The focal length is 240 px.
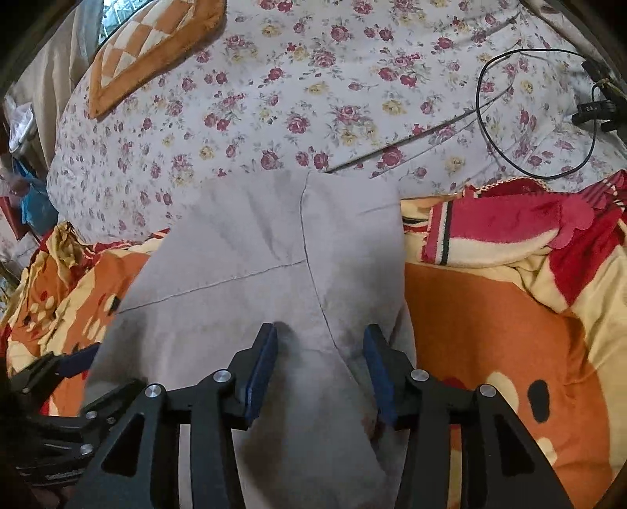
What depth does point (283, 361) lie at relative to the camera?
113mm

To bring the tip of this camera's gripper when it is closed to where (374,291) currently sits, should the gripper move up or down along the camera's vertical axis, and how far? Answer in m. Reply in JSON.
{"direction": "up", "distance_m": 0.023}

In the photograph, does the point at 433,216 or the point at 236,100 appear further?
the point at 236,100

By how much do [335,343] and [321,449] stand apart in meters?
0.05

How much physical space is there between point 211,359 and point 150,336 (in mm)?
56

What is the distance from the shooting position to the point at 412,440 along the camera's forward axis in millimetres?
51

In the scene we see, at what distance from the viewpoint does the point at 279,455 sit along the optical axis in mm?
81

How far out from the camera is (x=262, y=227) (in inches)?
6.72

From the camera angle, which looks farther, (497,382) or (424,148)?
(424,148)

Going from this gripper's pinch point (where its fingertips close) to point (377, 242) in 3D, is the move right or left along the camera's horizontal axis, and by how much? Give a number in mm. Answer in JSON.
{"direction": "right", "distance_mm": 36}

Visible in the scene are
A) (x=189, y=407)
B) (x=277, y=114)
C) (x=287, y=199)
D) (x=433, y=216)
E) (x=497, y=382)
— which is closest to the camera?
(x=189, y=407)

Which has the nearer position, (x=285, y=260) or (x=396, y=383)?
(x=396, y=383)

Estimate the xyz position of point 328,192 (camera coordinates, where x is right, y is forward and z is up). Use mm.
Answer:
(8, 181, 59)

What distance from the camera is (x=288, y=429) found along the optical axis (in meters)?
0.09

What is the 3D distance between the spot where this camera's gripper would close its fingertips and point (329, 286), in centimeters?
2.7

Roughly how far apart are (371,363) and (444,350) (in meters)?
0.08

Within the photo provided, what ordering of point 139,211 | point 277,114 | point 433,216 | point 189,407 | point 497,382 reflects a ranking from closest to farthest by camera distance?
1. point 189,407
2. point 497,382
3. point 433,216
4. point 277,114
5. point 139,211

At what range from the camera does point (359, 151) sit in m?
0.26

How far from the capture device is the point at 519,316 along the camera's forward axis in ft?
0.48

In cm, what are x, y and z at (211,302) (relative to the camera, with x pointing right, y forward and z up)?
(-6.8, 14.2, -2.2)

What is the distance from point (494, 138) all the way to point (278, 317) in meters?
0.32

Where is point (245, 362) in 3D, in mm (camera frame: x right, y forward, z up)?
(-28, 85, -37)

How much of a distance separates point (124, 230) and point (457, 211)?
0.58m

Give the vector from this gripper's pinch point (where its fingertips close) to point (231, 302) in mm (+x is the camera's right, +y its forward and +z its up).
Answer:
(-54, 11, 15)

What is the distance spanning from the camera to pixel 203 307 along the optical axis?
0.459 feet

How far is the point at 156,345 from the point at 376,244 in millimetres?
159

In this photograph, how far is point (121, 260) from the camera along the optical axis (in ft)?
1.11
